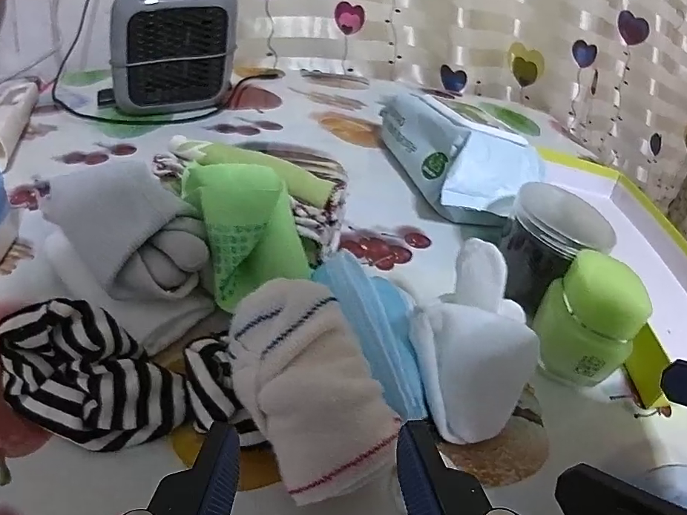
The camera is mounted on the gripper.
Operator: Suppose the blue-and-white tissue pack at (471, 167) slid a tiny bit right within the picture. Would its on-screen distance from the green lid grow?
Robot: no
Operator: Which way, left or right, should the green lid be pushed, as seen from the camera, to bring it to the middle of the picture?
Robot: left
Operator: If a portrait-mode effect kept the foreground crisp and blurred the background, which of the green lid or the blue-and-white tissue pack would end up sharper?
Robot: the green lid
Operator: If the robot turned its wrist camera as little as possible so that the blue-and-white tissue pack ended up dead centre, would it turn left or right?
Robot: right
